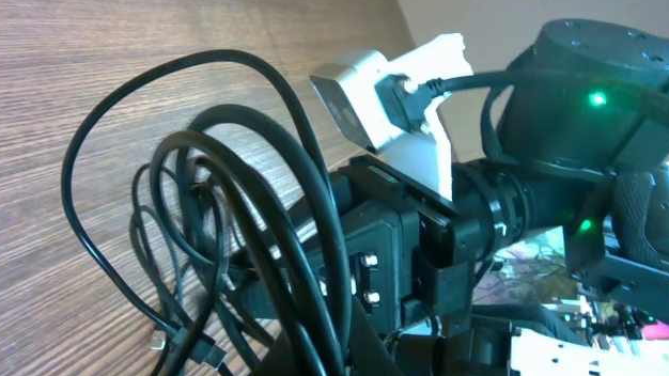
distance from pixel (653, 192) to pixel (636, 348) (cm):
200.9
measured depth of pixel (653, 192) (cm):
18.1
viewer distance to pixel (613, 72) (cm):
14.3
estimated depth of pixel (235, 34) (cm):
39.1
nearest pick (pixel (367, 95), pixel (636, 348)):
pixel (367, 95)
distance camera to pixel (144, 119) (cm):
29.2
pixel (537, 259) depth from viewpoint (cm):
225.9
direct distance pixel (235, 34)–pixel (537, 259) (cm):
244.4
